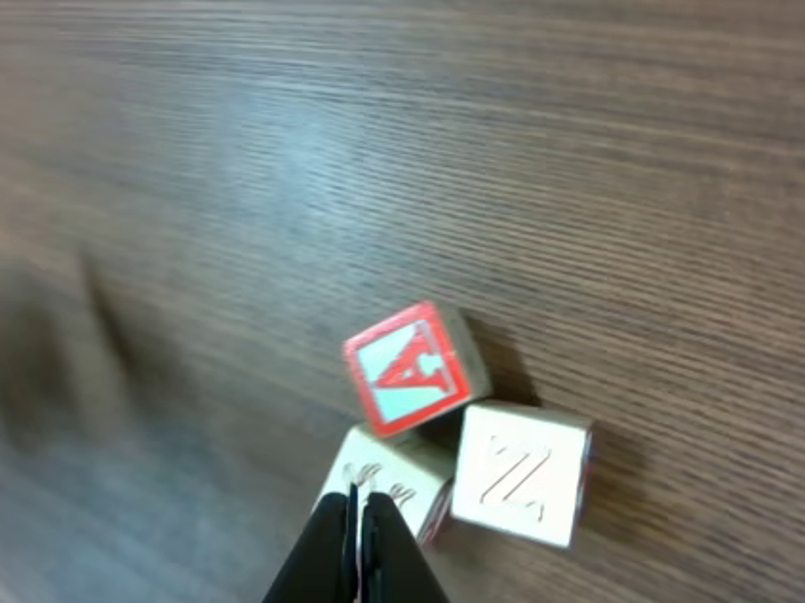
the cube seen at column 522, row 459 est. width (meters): 0.031
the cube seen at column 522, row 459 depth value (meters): 0.155
